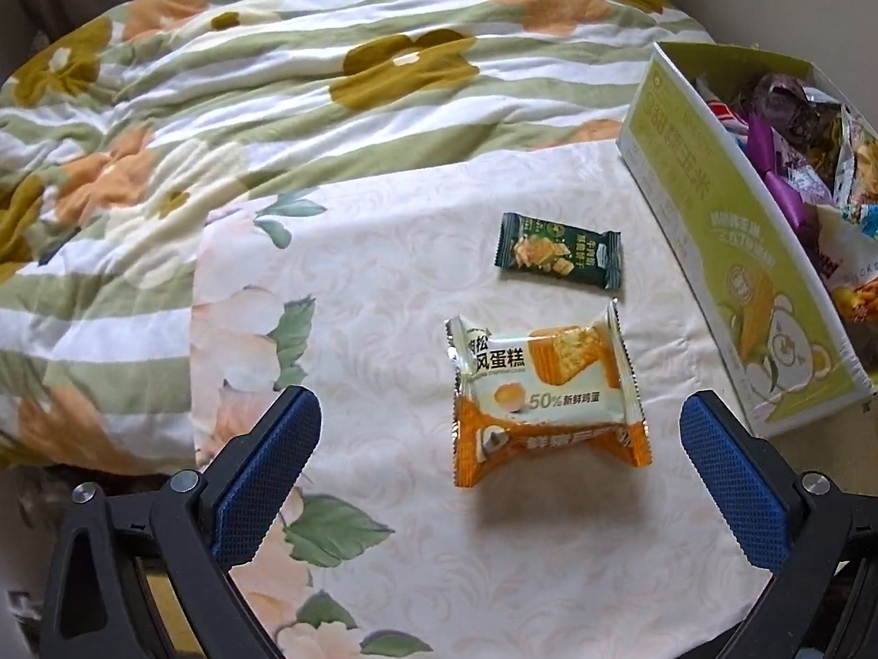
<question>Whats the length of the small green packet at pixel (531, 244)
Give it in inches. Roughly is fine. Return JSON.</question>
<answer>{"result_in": 4}</answer>
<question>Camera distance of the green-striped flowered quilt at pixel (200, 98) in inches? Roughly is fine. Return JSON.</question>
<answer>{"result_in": 26}</answer>
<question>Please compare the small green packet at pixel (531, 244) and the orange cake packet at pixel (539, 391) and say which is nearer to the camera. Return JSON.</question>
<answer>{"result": "orange cake packet"}</answer>
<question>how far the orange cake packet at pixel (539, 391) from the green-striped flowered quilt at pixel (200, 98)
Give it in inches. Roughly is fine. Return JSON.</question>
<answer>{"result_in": 35}</answer>
